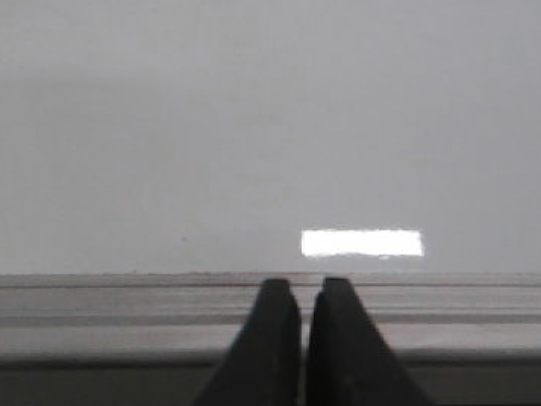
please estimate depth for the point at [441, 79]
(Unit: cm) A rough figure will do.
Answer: about 19 centimetres
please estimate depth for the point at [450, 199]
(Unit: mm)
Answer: about 182 millimetres
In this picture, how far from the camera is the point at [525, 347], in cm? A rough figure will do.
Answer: about 17 centimetres
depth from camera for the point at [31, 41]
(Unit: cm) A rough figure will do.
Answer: about 18 centimetres
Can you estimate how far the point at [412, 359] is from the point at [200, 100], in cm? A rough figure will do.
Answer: about 8 centimetres
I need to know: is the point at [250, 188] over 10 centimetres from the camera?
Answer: yep
